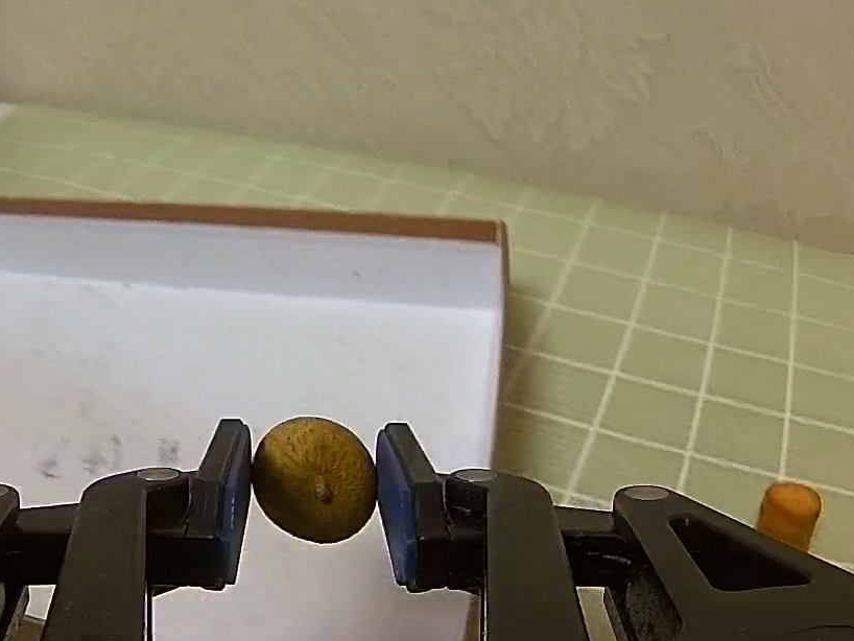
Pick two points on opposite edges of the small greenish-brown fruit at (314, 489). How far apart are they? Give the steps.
Physical span ≈ 2.0 cm
Endpoints: (314, 418), (314, 541)
Span in pixels = 541 - 418 = 123 px
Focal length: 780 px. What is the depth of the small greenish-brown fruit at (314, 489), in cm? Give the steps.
Depth = focal length · physical span / span in pixels = 780 · 2.0 / 123 = 12.7 cm
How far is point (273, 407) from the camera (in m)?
0.29
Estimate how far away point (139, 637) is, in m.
0.06
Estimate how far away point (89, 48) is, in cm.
59.4
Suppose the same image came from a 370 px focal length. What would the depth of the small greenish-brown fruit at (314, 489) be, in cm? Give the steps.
Depth = focal length · physical span / span in pixels = 370 · 2.0 / 123 = 6.0 cm
